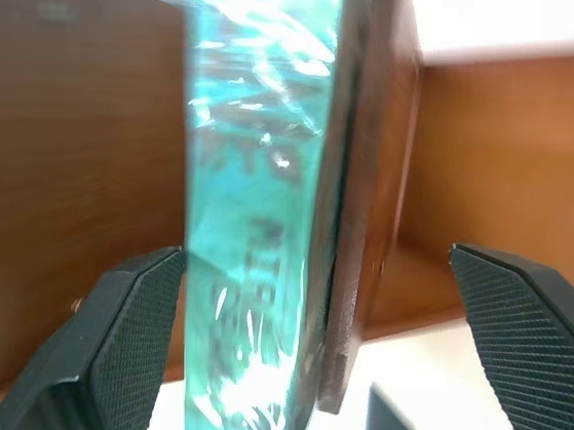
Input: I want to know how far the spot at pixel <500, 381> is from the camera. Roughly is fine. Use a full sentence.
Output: The spot at pixel <500, 381> has a depth from the camera of 86 mm.
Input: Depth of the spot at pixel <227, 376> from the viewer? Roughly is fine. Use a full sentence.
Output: The depth of the spot at pixel <227, 376> is 103 mm.
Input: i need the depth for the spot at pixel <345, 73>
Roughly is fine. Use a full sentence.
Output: The camera's distance to the spot at pixel <345, 73> comes out to 92 mm.
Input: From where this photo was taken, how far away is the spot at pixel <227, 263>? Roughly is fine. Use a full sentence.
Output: The picture puts the spot at pixel <227, 263> at a depth of 98 mm.
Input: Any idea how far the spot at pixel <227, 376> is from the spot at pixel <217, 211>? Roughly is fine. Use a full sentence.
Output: The direct distance between the spot at pixel <227, 376> and the spot at pixel <217, 211> works out to 43 mm.
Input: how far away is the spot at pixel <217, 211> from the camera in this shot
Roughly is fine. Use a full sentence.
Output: From where the picture was taken, the spot at pixel <217, 211> is about 96 mm away.
